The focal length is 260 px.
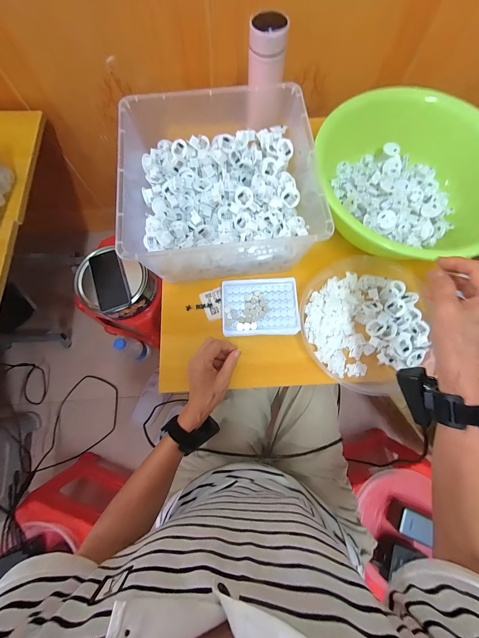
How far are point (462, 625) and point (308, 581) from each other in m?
0.111

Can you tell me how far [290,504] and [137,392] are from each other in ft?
2.364

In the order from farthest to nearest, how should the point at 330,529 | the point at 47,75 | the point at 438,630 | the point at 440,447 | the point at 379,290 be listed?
the point at 47,75
the point at 379,290
the point at 330,529
the point at 440,447
the point at 438,630

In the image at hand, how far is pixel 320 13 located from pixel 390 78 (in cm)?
20.8

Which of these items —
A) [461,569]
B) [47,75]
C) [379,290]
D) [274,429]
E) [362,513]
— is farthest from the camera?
[47,75]

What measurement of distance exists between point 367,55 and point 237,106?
0.319 meters

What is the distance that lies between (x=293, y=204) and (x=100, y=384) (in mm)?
876

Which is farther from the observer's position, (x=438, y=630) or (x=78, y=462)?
(x=78, y=462)

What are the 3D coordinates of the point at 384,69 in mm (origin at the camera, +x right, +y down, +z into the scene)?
(326, -560, 578)

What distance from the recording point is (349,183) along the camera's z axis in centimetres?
52.0

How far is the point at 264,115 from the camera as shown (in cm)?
51.6

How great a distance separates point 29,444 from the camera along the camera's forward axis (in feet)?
2.654

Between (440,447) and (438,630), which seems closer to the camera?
(438,630)

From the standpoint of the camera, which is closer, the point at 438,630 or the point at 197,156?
the point at 438,630

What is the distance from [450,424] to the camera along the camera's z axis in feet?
0.910

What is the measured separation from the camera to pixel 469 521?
0.256m

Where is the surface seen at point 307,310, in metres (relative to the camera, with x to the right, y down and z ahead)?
(0.121, -0.016, 0.461)

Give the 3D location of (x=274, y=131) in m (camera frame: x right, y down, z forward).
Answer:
(0.065, -0.347, 0.475)

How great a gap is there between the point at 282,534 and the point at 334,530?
0.609ft

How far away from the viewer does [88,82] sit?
757 mm

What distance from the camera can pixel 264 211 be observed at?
0.458m

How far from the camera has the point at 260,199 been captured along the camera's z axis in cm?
46.2

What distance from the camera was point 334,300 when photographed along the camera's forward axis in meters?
0.464
